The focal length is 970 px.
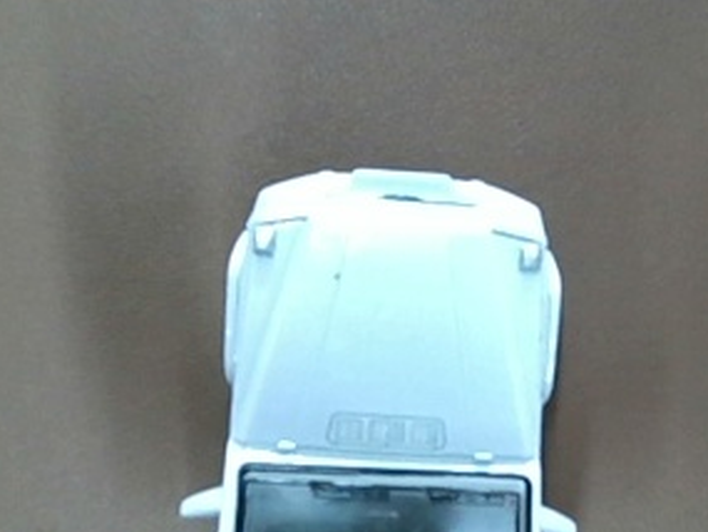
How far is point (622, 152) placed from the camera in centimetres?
16.3

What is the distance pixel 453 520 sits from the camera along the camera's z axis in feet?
0.424

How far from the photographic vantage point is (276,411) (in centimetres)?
13.3

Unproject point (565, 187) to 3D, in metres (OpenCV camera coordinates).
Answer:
(0.037, -0.013, 0.164)

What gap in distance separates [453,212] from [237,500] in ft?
0.164

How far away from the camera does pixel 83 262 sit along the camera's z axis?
6.67 inches

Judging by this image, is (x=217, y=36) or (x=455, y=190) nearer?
(x=455, y=190)

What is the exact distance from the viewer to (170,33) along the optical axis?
16.5cm

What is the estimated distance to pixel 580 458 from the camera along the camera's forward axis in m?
0.169

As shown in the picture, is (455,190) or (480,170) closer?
(455,190)

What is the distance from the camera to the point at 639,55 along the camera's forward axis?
0.529 feet

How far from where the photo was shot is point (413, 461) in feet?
0.430

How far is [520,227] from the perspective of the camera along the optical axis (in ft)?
0.463

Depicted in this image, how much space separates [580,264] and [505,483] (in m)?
0.049

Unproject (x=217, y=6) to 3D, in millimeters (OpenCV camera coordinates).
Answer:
(-22, -43, 164)

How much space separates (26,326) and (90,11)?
0.179 feet

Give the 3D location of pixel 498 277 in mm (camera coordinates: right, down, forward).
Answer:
(21, 2, 137)

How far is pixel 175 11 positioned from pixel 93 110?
0.071ft

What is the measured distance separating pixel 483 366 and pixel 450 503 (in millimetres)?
19

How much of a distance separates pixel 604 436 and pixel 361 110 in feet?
0.234
